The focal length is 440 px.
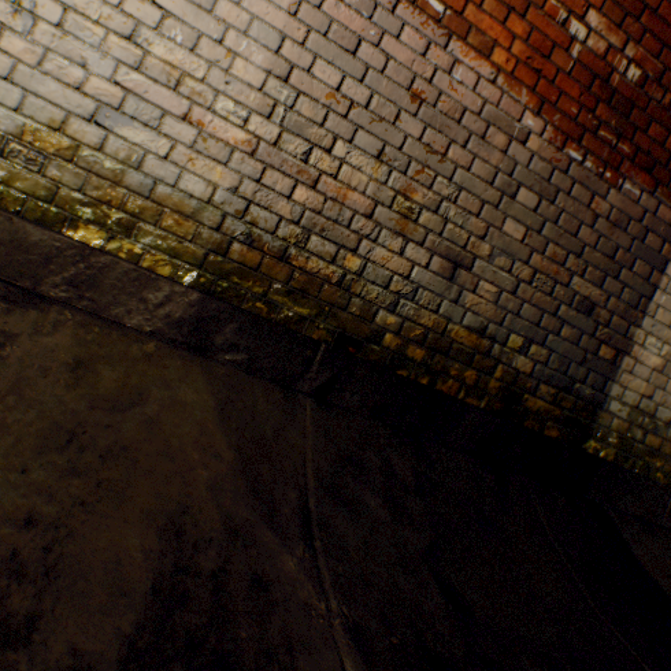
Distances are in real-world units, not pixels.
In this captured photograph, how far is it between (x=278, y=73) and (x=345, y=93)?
1.06 feet

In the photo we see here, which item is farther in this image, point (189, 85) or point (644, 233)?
point (644, 233)

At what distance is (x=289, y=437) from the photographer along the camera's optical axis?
172cm

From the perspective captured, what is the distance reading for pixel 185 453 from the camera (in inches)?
55.9

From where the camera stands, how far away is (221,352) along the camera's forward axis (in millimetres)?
1904

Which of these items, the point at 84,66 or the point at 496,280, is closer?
the point at 84,66

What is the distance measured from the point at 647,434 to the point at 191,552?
292cm

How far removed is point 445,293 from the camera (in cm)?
229

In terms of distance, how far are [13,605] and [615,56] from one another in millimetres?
3295

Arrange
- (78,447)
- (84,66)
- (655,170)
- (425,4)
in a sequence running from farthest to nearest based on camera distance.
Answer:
1. (655,170)
2. (425,4)
3. (84,66)
4. (78,447)

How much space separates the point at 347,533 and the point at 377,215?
1.39 metres

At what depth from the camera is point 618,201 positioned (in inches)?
98.9

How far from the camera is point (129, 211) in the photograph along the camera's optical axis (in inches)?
70.9

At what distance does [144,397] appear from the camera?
4.97 feet

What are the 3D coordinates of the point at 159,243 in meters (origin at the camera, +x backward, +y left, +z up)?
(-1.86, 0.76, 0.40)

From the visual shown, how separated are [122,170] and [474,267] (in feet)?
5.74

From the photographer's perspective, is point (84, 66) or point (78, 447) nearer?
point (78, 447)

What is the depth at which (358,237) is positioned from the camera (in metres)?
2.10

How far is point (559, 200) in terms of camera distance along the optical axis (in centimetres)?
240

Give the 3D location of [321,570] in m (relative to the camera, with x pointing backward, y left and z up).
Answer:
(-1.29, 0.04, -0.65)

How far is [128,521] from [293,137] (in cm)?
162

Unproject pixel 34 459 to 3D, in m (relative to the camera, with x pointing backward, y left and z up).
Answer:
(-1.15, 0.77, -0.31)

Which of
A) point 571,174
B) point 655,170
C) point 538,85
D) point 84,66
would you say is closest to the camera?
point 84,66
